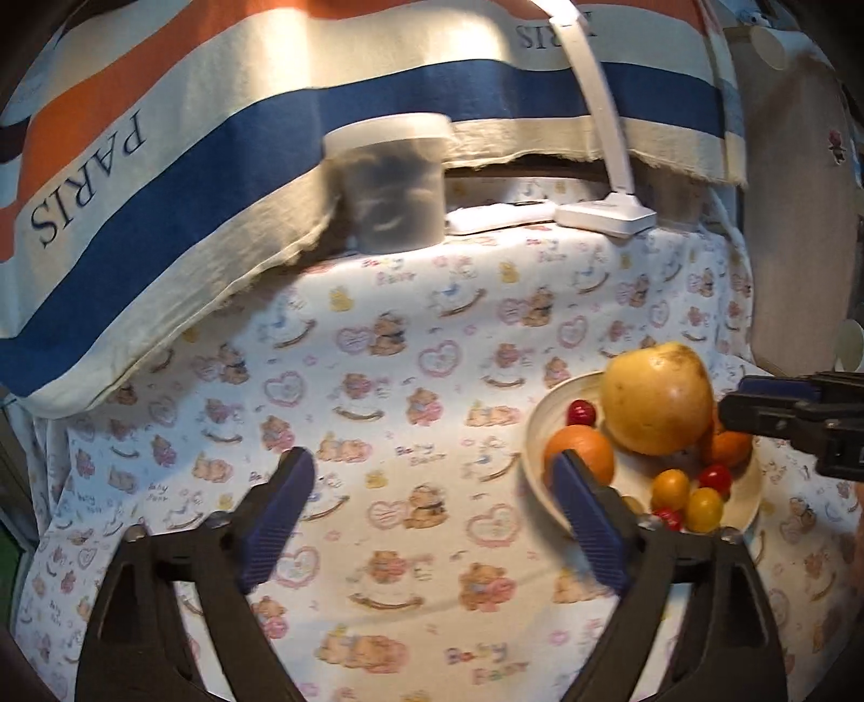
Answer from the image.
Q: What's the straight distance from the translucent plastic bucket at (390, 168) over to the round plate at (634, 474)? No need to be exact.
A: The real-world distance between the translucent plastic bucket at (390, 168) and the round plate at (634, 474) is approximately 282 mm.
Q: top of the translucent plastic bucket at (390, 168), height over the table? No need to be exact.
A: The top of the translucent plastic bucket at (390, 168) is 242 mm above the table.
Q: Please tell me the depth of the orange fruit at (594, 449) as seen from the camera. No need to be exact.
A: The orange fruit at (594, 449) lies at roughly 171 mm from the camera.
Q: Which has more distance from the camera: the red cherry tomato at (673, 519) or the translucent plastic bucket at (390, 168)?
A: In this photo, of the translucent plastic bucket at (390, 168) and the red cherry tomato at (673, 519), the more distant one is the translucent plastic bucket.
